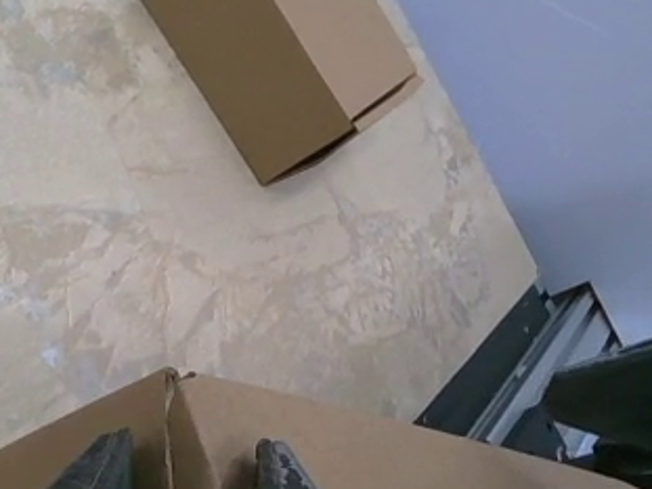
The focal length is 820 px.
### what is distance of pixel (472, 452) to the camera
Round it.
about 0.20 m

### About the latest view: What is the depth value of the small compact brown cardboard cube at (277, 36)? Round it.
about 0.38 m

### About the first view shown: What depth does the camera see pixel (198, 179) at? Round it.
about 0.38 m

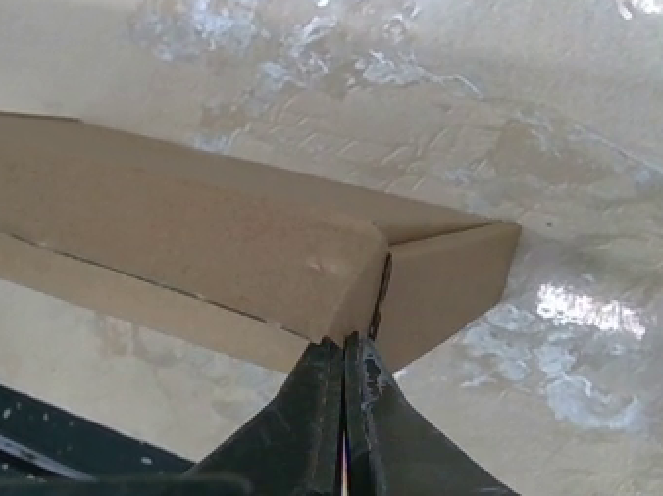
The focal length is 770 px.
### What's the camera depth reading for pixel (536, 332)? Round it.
about 0.27 m

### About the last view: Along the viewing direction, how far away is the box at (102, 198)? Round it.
about 0.18 m

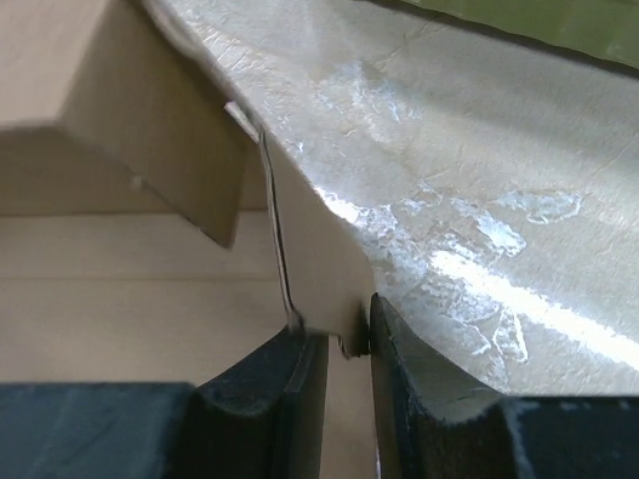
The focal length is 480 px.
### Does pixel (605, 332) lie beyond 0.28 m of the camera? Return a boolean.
false

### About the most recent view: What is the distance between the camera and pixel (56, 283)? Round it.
about 0.22 m

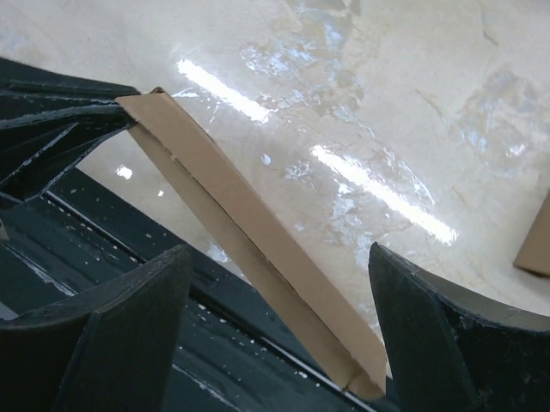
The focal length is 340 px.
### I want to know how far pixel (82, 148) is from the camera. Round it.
about 0.18 m

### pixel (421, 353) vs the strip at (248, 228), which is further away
the strip at (248, 228)

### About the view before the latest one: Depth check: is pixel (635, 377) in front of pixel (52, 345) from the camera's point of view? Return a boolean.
true

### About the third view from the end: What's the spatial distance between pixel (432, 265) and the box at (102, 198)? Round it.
about 0.08 m

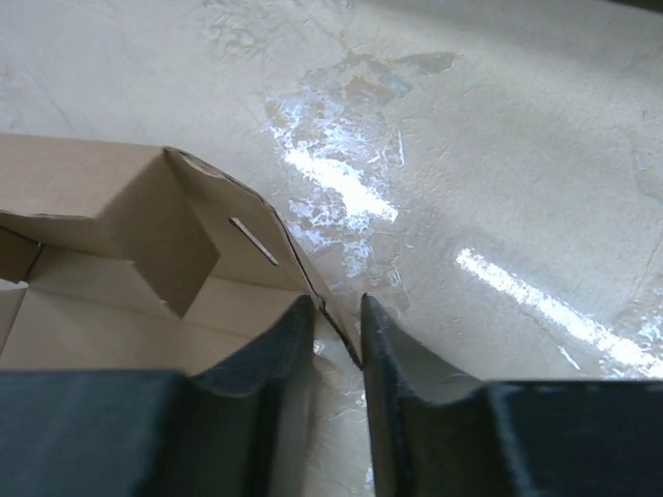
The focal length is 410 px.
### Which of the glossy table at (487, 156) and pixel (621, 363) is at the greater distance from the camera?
the glossy table at (487, 156)

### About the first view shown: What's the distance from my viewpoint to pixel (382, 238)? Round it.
about 0.49 m

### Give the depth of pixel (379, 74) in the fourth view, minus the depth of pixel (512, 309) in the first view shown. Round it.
-0.29 m

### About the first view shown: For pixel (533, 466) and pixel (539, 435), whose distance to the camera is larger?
pixel (539, 435)

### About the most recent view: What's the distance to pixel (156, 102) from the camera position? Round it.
about 0.28 m

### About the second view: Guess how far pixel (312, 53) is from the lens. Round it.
about 0.29 m

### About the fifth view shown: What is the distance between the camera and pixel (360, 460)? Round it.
about 0.21 m

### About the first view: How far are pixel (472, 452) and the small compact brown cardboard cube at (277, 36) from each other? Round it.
about 0.24 m

